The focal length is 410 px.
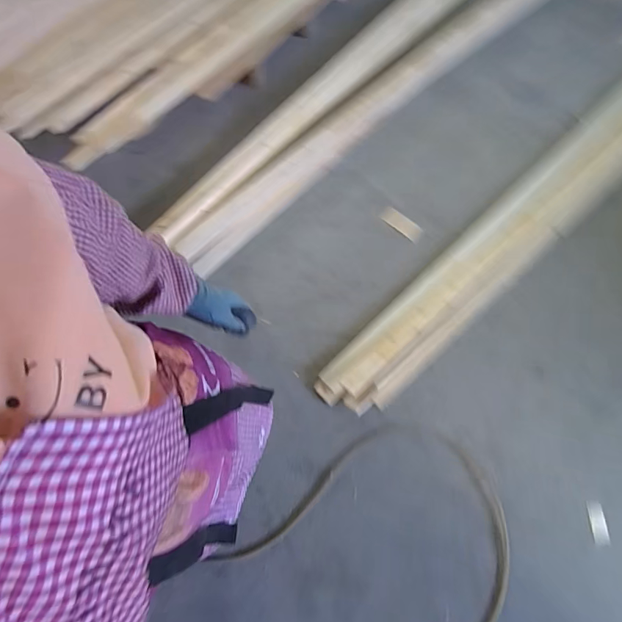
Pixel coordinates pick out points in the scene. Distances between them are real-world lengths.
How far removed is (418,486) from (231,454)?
0.955 m

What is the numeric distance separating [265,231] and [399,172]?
0.571m

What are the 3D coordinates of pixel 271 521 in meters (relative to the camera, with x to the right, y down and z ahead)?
(-0.113, 0.586, 1.159)

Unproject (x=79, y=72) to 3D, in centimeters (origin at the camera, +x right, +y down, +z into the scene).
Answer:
(-90.1, -92.9, 151.8)

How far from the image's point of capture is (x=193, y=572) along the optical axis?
3.838ft

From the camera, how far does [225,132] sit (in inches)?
63.74

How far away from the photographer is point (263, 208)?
58.10 inches

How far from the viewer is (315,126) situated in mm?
1580

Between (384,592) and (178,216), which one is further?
(178,216)

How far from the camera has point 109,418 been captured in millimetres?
221

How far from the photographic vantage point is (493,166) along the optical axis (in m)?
1.605

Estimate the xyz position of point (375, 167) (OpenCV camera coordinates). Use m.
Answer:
(0.246, -0.554, 1.568)

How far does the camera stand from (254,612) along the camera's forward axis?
3.638 feet

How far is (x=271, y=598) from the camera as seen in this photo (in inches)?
44.47

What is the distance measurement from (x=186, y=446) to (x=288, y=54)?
184.8 cm

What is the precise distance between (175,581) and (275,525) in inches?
12.68

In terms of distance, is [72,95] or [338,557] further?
[72,95]

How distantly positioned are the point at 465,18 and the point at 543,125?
59.7 cm

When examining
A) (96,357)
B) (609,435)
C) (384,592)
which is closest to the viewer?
(96,357)

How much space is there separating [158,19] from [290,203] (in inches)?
37.83

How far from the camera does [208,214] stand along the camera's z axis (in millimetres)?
1434

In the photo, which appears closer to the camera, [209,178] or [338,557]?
[338,557]

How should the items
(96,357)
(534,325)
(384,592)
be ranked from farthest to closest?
1. (534,325)
2. (384,592)
3. (96,357)
